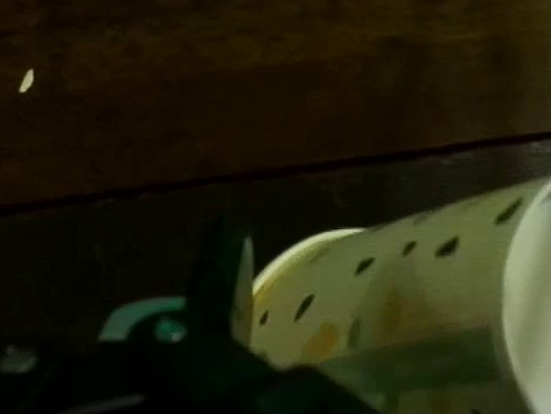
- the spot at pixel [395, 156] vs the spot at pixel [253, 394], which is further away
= spot at pixel [395, 156]
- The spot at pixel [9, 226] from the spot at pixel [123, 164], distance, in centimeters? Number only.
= 3.9
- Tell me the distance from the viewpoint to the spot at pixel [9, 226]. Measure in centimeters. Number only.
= 27.5
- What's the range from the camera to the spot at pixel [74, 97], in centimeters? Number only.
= 28.6
